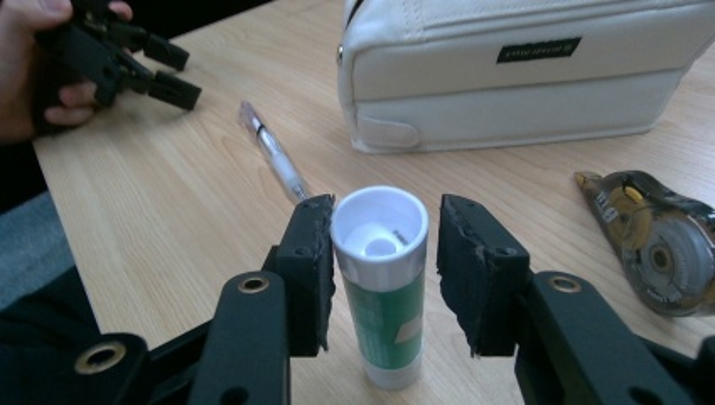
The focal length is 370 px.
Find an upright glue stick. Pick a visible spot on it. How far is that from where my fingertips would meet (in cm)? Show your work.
Where the fingertips would meet: pixel (385, 223), depth ~ 11.2 cm
Upright glue stick: pixel (381, 286), depth ~ 8.6 cm
Forward = object depth - fingertip depth = 8.6 - 11.2 = -2.6 cm
Right of the fingertips ~ -0.3 cm
Down from the fingertips ~ 1.3 cm
Total distance = sqrt(forward**2 + right**2 + down**2) = sqrt((-2.6)**2 + (-0.3)**2 + 1.3**2) = 2.9 cm
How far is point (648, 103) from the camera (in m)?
0.227
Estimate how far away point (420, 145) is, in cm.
25.3
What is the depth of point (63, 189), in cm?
27.8
